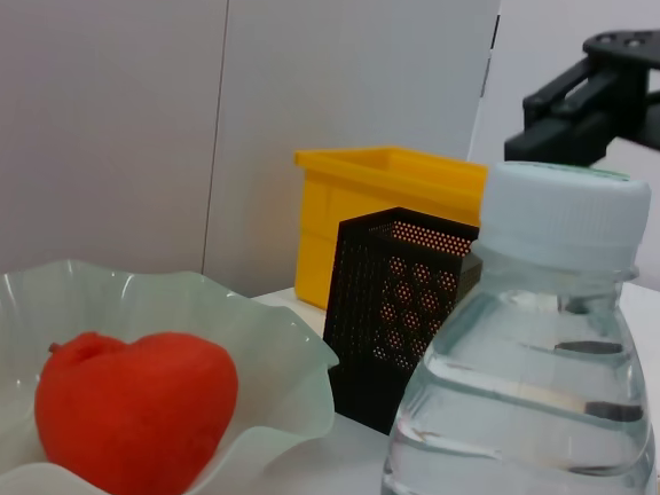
Of pixel (59, 419) and pixel (64, 88), the one with the larger depth is pixel (64, 88).
Behind pixel (189, 351), at a greater camera distance, sits pixel (394, 392), by 3.1 inches.
Measured in 3D, the distance from pixel (406, 291) to pixel (59, 419) is 6.8 inches.
